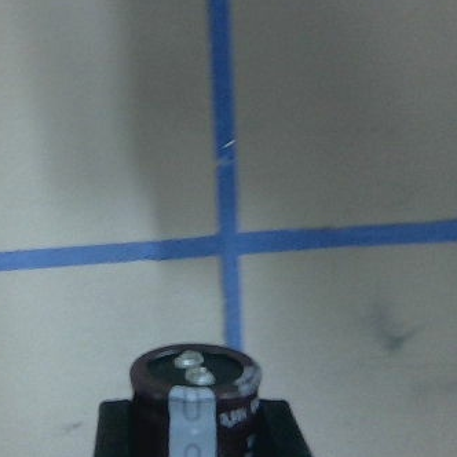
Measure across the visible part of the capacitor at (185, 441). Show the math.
Actual size ≈ 2.7 cm
Edge pixels: (131, 441), (253, 441)
Size in pixels = 253 − 131 = 122 px
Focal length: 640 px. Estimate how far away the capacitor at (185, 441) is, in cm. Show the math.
Distance = focal length × actual size / size in pixels = 640 × 2.7 / 122 = 14.2 cm
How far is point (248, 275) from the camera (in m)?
0.30
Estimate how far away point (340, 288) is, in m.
0.30
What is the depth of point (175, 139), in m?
0.29
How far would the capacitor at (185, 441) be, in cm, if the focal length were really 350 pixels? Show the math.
Distance = focal length × actual size / size in pixels = 350 × 2.7 / 122 = 7.7 cm
